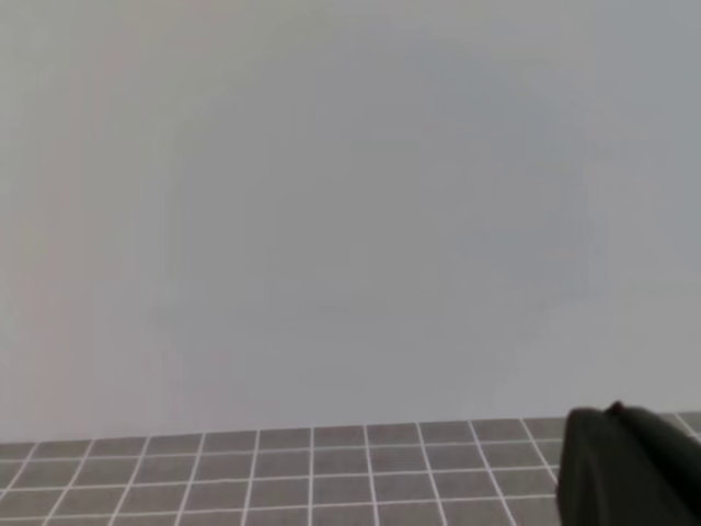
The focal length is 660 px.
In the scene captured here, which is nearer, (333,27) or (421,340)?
(333,27)

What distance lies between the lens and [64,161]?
0.52 metres

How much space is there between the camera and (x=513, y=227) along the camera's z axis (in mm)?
560

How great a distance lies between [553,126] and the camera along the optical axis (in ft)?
1.75

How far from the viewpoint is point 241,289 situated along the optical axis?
563 mm

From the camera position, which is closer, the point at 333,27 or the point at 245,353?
the point at 333,27

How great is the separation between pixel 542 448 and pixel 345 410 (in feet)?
0.57

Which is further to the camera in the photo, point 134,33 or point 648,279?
point 648,279

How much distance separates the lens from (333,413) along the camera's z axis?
0.61m

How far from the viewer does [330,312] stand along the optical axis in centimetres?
57.5

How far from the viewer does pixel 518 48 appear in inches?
20.14

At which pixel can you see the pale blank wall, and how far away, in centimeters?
(351, 218), 54.7 centimeters

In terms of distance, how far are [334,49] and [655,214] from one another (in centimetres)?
30.1

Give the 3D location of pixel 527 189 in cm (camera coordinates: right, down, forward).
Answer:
(15.4, -7.7, 54.9)

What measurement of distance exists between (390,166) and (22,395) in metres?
0.37

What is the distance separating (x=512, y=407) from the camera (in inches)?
24.43

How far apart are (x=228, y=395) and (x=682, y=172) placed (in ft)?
1.41

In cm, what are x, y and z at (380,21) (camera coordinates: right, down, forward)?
(3.0, -19.4, 49.8)
